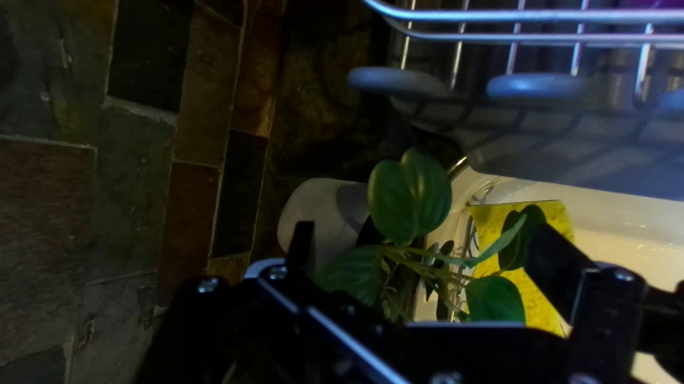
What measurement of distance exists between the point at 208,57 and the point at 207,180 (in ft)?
0.274

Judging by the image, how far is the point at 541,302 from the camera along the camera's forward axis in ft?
0.994

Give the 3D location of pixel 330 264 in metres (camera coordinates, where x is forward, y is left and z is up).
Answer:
(0.207, 0.008, -0.037)

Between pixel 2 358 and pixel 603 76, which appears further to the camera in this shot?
pixel 603 76

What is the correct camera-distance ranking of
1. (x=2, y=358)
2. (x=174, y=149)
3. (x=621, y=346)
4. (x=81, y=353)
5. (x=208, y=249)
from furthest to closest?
1. (x=208, y=249)
2. (x=174, y=149)
3. (x=81, y=353)
4. (x=2, y=358)
5. (x=621, y=346)

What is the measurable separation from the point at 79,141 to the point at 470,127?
0.218 m

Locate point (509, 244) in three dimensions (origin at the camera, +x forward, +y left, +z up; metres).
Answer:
(0.270, -0.113, -0.035)

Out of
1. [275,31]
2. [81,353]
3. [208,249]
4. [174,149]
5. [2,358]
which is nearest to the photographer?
[2,358]

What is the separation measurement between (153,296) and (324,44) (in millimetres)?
224

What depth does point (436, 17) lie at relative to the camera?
0.545ft

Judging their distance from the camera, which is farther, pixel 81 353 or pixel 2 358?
pixel 81 353

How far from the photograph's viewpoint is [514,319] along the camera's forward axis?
19.7 centimetres

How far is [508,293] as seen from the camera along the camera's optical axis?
20.6 cm

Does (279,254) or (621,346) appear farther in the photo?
(279,254)

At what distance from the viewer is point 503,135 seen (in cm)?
24.3

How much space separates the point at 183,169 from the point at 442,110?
0.173m

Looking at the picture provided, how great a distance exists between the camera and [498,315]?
203mm

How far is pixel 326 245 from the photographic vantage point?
230 millimetres

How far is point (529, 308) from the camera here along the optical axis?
306mm

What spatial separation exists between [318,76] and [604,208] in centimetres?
33.5

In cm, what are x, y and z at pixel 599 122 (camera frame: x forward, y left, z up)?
(22.4, -14.5, 4.0)

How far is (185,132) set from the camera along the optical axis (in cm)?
25.3

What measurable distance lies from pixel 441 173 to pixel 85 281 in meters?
0.196
